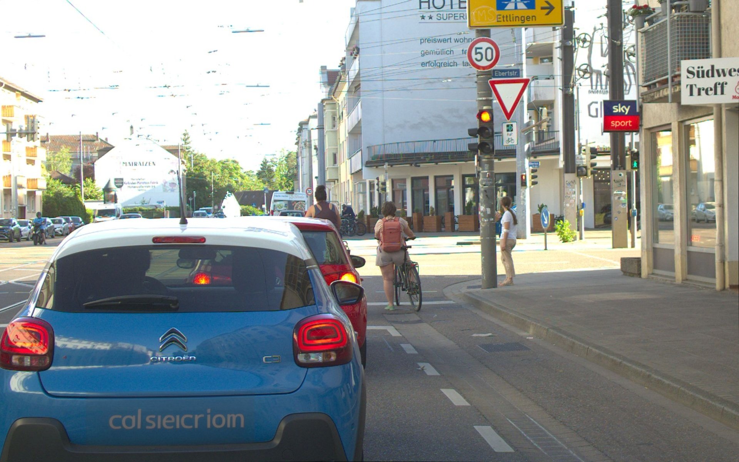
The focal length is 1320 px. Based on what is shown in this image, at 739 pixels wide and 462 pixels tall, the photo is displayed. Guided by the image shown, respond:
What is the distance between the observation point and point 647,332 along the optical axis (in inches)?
570

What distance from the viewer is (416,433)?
911 cm

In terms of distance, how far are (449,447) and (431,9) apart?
2624 inches

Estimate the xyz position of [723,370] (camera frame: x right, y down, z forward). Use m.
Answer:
(2.98, 1.20, 11.03)

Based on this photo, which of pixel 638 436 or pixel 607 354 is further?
pixel 607 354

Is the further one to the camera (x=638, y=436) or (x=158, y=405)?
(x=638, y=436)

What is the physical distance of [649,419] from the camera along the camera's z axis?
31.2 ft

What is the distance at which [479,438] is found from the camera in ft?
29.4

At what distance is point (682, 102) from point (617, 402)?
31.4 ft

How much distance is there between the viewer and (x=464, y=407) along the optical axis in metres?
10.3

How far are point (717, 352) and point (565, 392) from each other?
81.4 inches

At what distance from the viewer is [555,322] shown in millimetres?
15922

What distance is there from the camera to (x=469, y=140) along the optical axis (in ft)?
243

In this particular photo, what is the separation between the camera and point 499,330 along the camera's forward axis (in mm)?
16655

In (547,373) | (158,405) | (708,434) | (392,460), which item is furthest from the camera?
(547,373)

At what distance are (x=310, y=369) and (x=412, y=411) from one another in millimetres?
4451

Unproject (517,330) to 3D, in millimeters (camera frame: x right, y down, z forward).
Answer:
(1888, 1305, 16579)

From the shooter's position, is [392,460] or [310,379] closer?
[310,379]

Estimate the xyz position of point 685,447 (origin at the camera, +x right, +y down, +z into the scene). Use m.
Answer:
(2.03, 1.40, 8.41)

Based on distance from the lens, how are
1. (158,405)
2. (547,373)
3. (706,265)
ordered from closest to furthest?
(158,405) < (547,373) < (706,265)

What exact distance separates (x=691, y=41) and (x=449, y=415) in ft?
35.6

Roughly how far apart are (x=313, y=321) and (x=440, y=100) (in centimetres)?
6876

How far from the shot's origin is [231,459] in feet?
18.3
